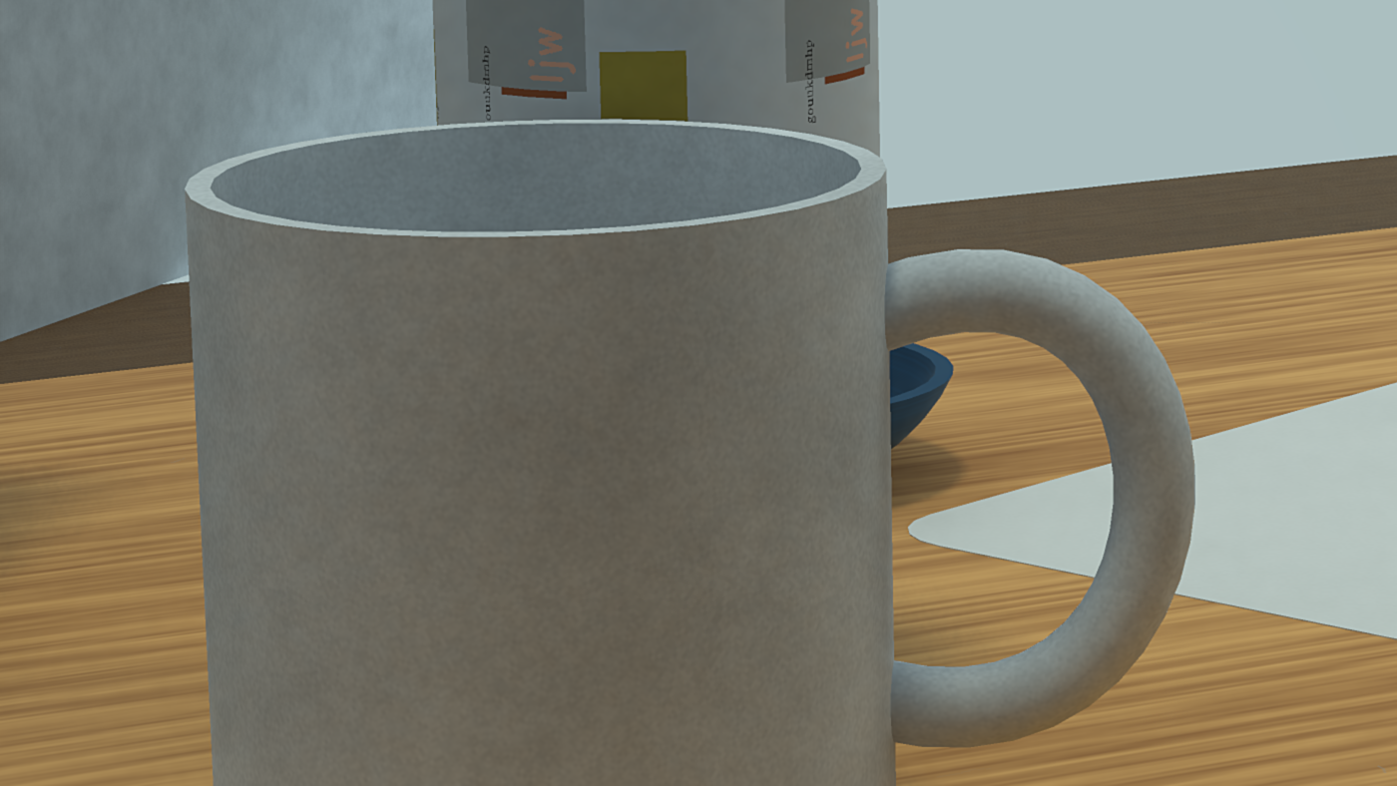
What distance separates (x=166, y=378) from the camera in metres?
0.868

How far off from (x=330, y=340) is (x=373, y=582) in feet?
0.092

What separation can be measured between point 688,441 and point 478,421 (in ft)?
0.079

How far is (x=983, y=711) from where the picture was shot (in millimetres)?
561

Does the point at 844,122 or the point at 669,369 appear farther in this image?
the point at 844,122

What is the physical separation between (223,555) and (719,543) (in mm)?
61

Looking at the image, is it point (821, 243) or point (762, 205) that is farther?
point (762, 205)

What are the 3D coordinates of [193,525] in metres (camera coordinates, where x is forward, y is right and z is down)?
(0.754, -0.082, 0.022)

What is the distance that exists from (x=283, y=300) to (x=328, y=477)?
2.1 centimetres

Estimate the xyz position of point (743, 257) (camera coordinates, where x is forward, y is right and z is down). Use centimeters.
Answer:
(52.2, 0.5, -1.5)

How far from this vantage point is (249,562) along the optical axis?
539 millimetres

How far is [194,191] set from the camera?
0.548 metres

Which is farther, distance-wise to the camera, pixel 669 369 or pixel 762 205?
pixel 762 205

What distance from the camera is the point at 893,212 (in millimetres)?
5634

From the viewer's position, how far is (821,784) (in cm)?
54.3

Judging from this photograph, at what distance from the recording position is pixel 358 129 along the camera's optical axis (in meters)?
5.701

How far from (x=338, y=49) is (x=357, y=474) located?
515.0 centimetres

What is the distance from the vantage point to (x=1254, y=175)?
584.0cm

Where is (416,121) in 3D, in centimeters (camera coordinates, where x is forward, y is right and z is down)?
(584.0, -35.6, -34.3)

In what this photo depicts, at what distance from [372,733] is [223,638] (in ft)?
0.093

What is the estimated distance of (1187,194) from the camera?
225.04 inches
